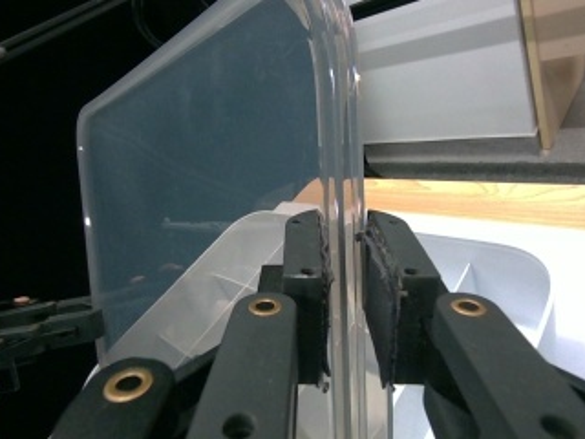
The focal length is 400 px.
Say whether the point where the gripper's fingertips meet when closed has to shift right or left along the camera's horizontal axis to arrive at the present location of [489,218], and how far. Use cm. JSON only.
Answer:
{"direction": "right", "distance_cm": 18.8}

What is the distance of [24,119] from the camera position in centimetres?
102.4

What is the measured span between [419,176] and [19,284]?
1356 mm

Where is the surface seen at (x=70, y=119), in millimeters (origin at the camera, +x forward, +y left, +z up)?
(1084, 595, 267)

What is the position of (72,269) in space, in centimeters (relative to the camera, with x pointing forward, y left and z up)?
(114.6, 62.3, -14.3)

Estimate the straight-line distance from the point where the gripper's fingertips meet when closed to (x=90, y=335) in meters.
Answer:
0.280

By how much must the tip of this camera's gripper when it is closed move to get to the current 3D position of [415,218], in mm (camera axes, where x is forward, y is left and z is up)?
(324, -124, 7)

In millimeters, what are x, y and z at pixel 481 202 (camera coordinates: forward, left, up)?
(423, -206, 19)

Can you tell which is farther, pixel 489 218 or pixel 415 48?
pixel 415 48

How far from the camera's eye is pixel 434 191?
0.477m

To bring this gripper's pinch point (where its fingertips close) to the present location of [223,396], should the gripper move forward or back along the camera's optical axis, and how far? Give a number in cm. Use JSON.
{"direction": "back", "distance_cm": 6.0}

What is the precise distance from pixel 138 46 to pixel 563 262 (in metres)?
1.184

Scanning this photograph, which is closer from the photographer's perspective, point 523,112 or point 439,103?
point 523,112

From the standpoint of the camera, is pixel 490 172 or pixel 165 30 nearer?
pixel 165 30

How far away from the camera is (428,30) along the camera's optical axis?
4.217 ft

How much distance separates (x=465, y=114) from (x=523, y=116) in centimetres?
19.5

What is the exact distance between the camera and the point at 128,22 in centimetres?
111.0

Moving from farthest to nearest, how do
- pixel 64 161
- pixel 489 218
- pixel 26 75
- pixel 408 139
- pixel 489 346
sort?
pixel 408 139 → pixel 64 161 → pixel 26 75 → pixel 489 218 → pixel 489 346

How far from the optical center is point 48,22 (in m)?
0.988

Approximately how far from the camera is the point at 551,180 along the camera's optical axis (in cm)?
126.9

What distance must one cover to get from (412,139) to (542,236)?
138.1 cm

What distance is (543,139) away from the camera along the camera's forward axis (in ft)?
4.297

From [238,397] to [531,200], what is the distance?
425 mm

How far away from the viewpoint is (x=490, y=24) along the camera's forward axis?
116.7 cm

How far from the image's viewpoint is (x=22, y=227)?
3.477 ft

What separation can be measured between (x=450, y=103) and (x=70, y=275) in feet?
4.479

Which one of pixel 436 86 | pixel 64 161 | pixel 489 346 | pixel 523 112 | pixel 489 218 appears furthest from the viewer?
pixel 436 86
